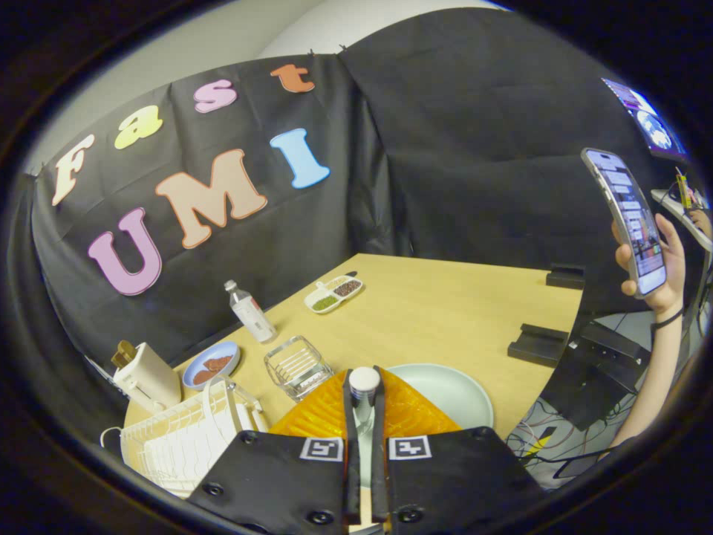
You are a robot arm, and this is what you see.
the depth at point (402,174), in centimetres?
~119.0 centimetres
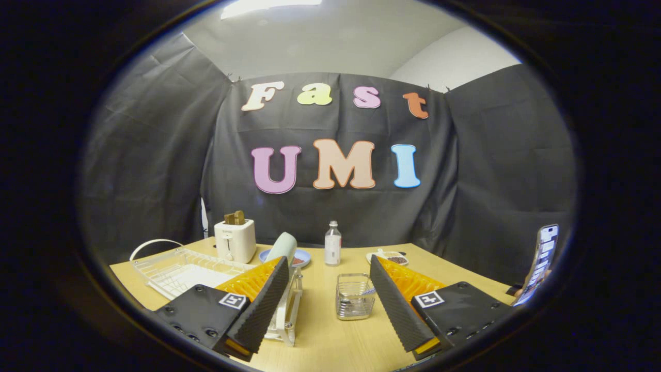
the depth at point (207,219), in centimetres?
~84.4 centimetres
